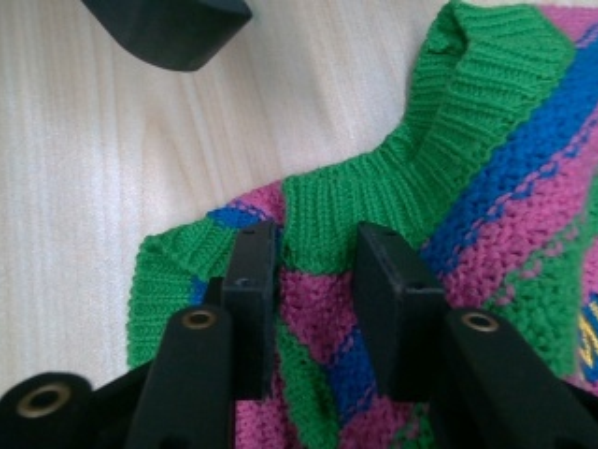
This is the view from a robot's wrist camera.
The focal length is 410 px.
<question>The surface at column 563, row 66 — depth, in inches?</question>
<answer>In camera coordinates, the surface at column 563, row 66 has a depth of 3.7 in.</answer>
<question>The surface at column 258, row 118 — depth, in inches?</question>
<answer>In camera coordinates, the surface at column 258, row 118 has a depth of 5.3 in.</answer>
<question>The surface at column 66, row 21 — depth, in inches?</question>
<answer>In camera coordinates, the surface at column 66, row 21 has a depth of 5.4 in.</answer>
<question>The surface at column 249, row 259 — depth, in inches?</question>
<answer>In camera coordinates, the surface at column 249, row 259 has a depth of 3.0 in.</answer>
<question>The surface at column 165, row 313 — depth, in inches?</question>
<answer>In camera coordinates, the surface at column 165, row 313 has a depth of 3.7 in.</answer>
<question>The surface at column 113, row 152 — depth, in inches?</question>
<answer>In camera coordinates, the surface at column 113, row 152 has a depth of 5.0 in.</answer>
